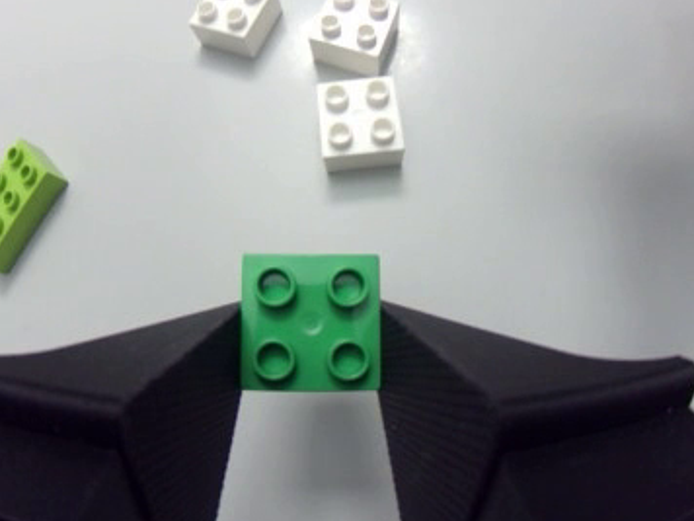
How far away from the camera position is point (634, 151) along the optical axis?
0.173 meters

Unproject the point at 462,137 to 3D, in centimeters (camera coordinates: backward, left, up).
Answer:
(-17.8, -5.0, 5.0)

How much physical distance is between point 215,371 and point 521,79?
178 millimetres

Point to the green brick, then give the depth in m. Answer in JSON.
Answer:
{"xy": [312, 320], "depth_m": 0.095}

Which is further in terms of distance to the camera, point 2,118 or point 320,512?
point 2,118

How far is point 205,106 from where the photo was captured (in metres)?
0.186

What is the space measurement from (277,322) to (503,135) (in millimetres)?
134

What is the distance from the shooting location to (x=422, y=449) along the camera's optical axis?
0.065m

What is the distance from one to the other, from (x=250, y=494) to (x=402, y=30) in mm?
217

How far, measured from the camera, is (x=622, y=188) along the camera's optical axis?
0.172 meters

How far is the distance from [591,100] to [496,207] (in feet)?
0.246

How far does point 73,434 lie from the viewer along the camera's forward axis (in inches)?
1.37

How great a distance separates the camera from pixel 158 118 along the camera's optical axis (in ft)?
0.612

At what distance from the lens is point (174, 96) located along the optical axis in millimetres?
187

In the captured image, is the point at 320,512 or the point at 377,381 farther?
the point at 320,512

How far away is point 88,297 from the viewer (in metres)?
0.180

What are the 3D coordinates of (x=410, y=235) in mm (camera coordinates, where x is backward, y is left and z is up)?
(-175, -25, 10)
